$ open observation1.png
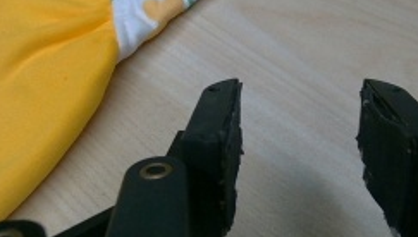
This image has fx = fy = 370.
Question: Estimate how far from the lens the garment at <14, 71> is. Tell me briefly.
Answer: Close to 147 millimetres.

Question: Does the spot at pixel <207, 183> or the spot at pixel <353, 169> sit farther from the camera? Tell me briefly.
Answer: The more distant is the spot at pixel <353, 169>.

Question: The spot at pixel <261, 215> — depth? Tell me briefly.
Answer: About 122 millimetres from the camera.

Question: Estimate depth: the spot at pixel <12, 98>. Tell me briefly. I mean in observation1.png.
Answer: Somewhere near 141 millimetres.

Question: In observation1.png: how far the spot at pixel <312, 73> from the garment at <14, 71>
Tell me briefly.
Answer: Approximately 111 millimetres.

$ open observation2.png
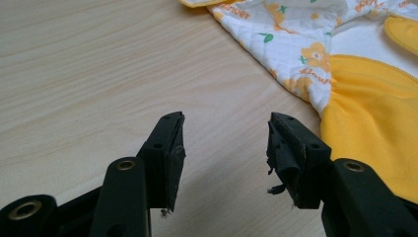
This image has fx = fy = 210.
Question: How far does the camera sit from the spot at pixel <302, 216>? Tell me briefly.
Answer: The spot at pixel <302, 216> sits about 113 millimetres away.

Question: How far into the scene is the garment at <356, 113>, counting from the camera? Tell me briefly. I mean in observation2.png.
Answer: The depth is 143 millimetres.

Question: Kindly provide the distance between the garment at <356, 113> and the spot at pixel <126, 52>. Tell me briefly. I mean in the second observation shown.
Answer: Just about 179 millimetres.

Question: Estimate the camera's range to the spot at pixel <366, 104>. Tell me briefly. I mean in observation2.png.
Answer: 146 millimetres from the camera.

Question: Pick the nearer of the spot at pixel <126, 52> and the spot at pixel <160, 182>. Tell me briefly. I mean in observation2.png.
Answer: the spot at pixel <160, 182>

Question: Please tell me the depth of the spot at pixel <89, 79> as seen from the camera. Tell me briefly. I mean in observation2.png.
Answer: Depth: 161 millimetres.

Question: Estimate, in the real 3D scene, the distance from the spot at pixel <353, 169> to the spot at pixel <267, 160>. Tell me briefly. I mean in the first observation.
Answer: I get 30 millimetres.

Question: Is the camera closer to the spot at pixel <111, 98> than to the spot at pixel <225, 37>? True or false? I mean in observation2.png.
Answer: true

